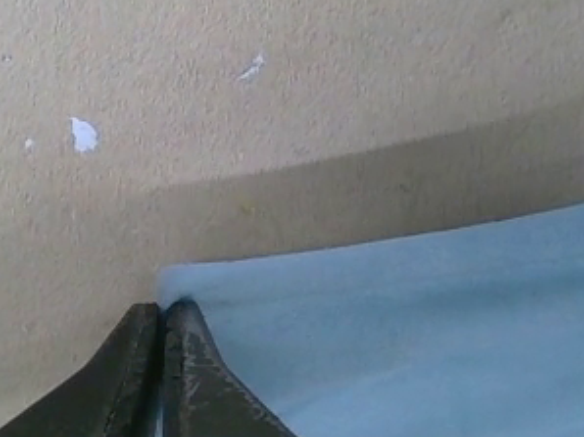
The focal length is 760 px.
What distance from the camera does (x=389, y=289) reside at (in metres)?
0.167

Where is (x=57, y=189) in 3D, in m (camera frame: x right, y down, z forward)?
(-0.048, -0.006, 0.153)

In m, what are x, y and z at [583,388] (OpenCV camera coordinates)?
(0.070, 0.041, 0.194)

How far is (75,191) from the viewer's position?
0.154 metres

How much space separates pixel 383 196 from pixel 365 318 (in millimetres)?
27

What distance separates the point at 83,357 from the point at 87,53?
6.6 centimetres

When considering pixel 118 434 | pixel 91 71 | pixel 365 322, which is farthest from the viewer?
pixel 365 322

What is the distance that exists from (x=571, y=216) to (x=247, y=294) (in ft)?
0.229

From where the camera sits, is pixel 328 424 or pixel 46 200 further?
pixel 328 424

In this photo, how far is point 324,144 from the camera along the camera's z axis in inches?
6.41

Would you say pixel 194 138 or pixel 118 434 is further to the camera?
pixel 194 138

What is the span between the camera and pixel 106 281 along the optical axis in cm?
16.0

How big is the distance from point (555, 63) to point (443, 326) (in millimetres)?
62

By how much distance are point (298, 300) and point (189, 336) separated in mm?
47

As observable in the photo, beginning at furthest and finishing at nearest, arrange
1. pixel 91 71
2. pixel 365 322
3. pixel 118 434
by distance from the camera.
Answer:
pixel 365 322, pixel 91 71, pixel 118 434

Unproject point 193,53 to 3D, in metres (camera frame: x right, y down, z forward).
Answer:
(-0.020, -0.033, 0.151)

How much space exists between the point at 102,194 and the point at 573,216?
0.098 meters

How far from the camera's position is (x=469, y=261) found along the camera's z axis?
0.551 feet

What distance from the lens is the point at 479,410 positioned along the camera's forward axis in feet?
0.619

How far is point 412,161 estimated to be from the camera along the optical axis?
6.64 inches

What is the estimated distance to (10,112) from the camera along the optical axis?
14.6 centimetres

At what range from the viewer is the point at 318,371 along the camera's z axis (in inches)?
6.76
